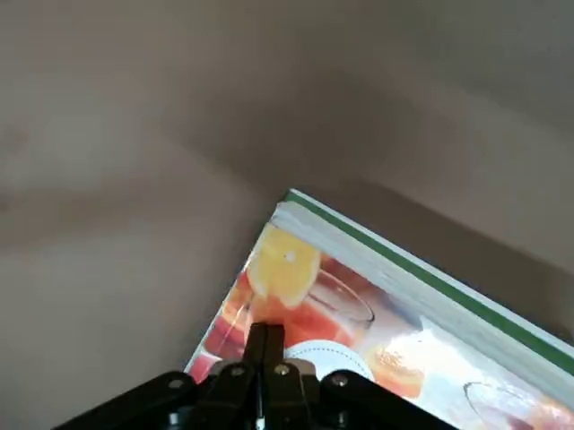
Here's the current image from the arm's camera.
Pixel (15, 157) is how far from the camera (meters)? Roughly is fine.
0.25 m

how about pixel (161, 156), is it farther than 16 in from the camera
No

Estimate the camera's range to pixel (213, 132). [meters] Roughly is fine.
0.21 m

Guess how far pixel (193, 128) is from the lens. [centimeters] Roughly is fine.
21 cm

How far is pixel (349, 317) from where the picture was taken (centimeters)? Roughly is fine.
15 cm

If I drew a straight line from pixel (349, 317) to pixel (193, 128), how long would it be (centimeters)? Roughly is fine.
14 cm

